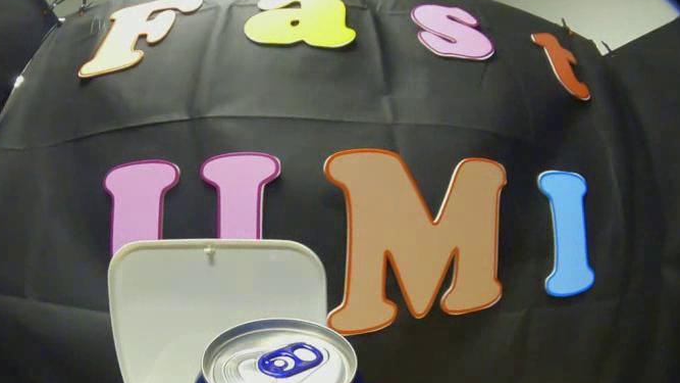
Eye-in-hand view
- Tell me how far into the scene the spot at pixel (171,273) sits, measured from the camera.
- 0.220 metres
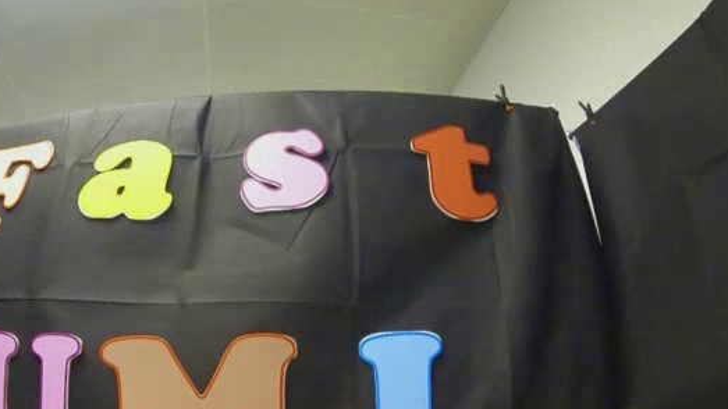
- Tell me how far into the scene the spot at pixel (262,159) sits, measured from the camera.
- 1.020 metres
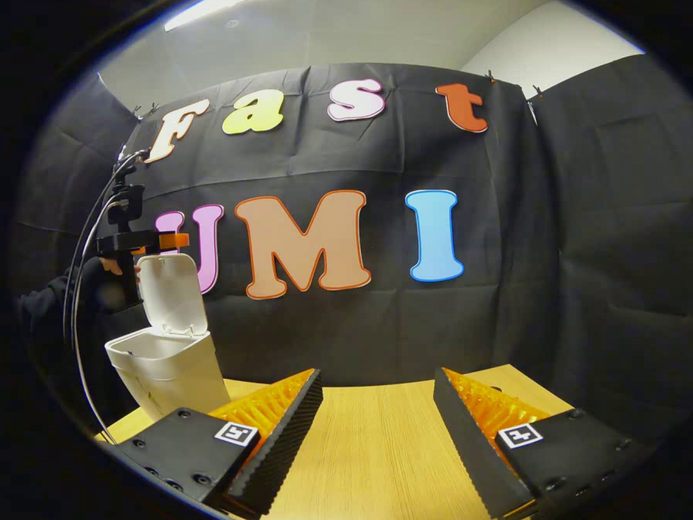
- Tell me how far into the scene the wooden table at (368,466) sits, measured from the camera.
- 0.312 metres
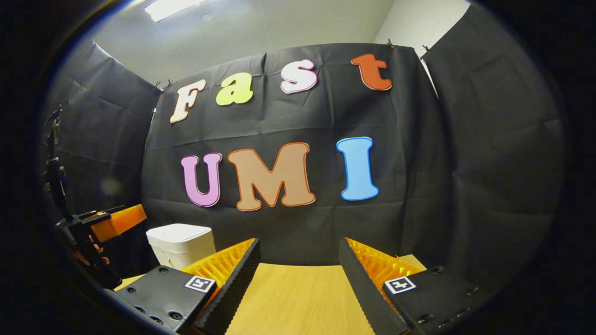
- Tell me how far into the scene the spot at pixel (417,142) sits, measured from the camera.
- 0.673 metres
